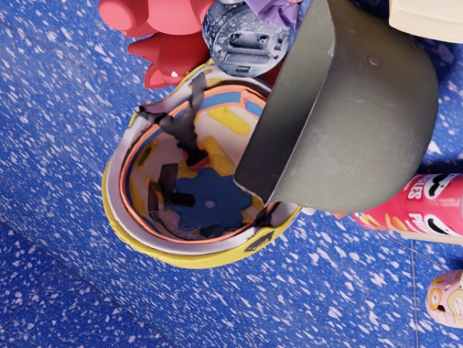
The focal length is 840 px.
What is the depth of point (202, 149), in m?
0.87
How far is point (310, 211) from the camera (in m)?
0.96
